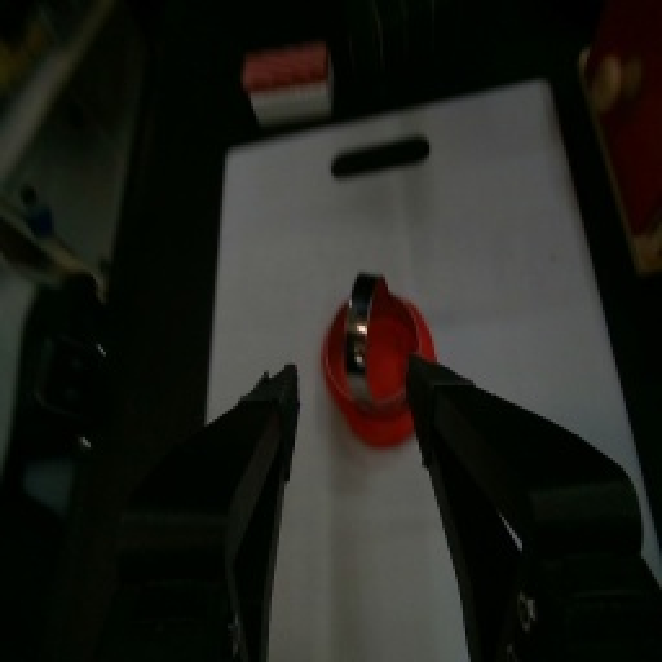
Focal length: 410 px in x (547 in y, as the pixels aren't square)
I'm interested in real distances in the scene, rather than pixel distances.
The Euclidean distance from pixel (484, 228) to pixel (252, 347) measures 19 cm.
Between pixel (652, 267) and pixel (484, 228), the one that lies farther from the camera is pixel (484, 228).
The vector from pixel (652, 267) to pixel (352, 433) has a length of 21 cm.
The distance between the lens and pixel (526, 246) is 29 cm.
